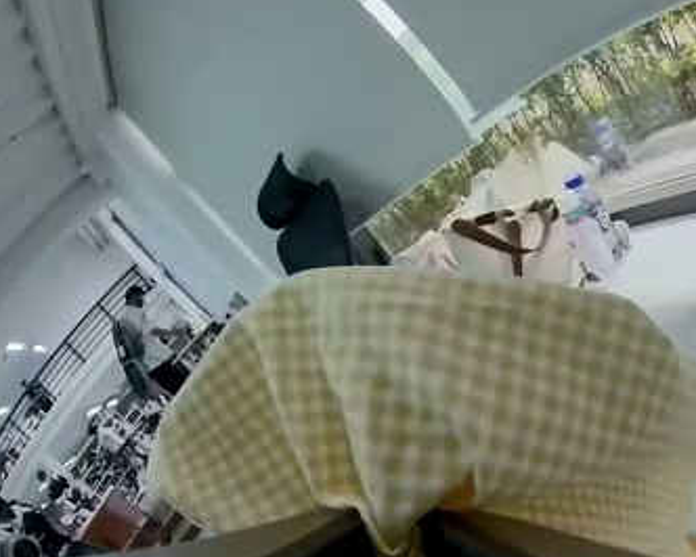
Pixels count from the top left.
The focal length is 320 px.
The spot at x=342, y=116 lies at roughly 911 mm from the camera.
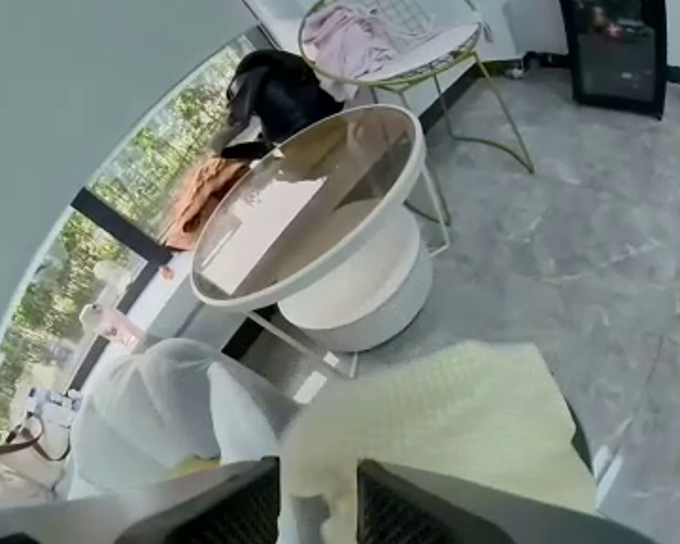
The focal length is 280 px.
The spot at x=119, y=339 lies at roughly 750 mm from the camera.
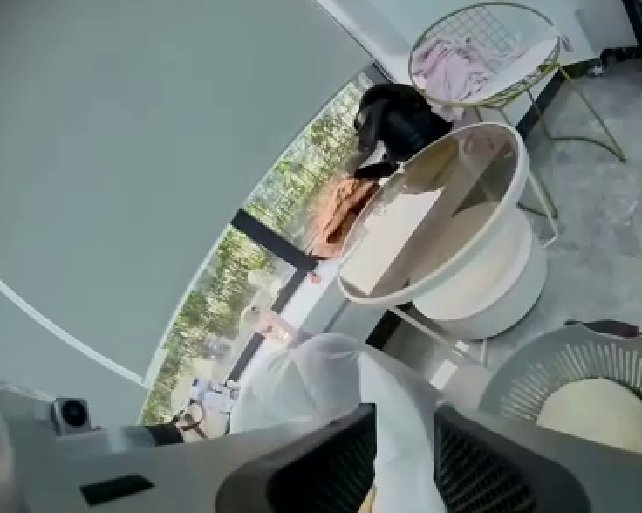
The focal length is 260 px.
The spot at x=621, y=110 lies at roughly 588 mm from the camera.
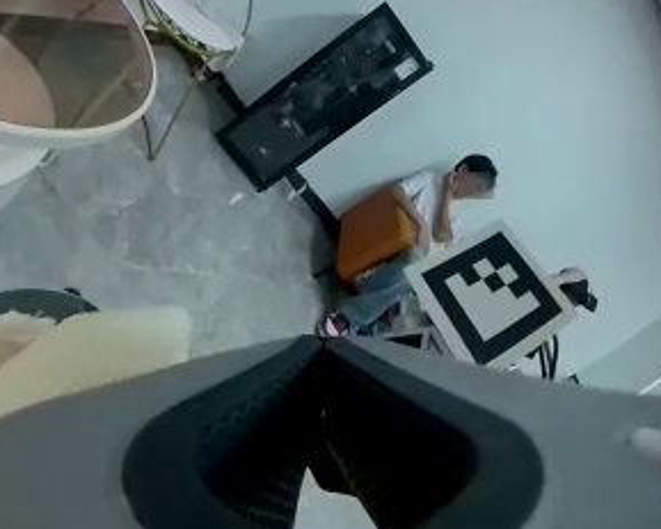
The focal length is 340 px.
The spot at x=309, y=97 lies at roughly 1485 mm from the camera.
